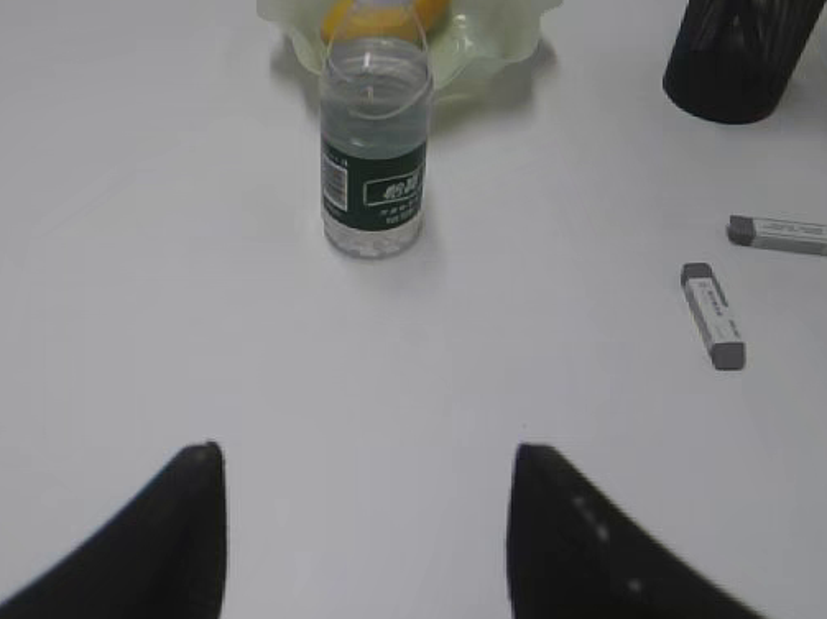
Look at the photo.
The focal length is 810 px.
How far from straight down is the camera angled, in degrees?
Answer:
40°
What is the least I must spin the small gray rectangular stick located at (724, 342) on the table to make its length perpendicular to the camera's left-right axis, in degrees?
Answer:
10°
